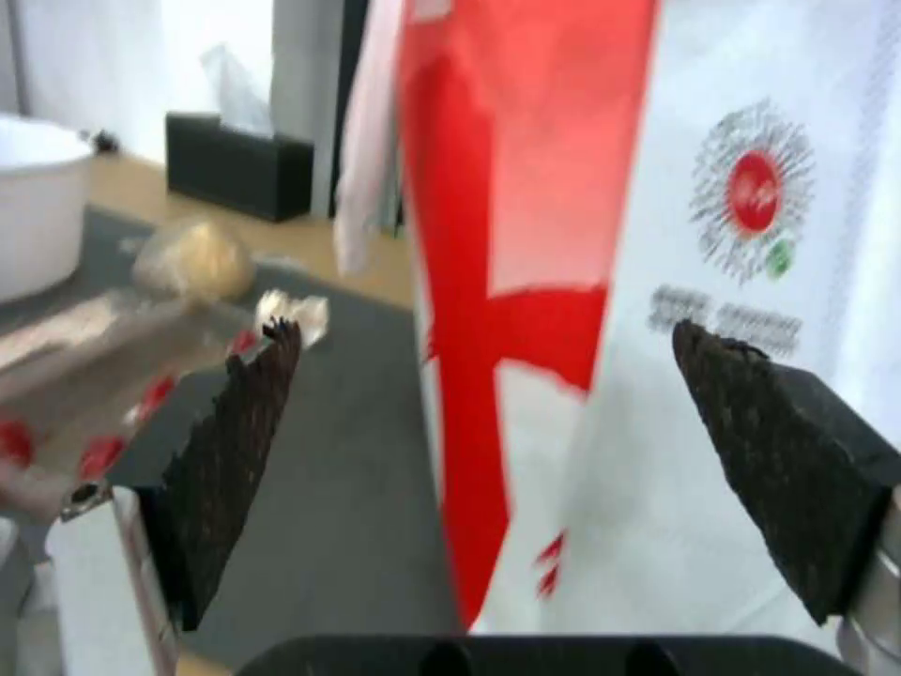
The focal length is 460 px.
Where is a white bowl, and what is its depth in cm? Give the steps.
Position in the image: (38, 242)
Endpoints: (46, 123), (46, 288)
Span in pixels = 288 − 123 = 165 px
True span ≈ 15.7 cm
Depth = focal length × true span ÷ span in pixels = 460 × 15.7 ÷ 165 = 43.8 cm
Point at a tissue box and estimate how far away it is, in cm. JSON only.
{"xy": [221, 165], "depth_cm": 74.1}
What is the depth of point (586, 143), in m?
0.162
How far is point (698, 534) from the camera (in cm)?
18.1
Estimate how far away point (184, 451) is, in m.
0.083
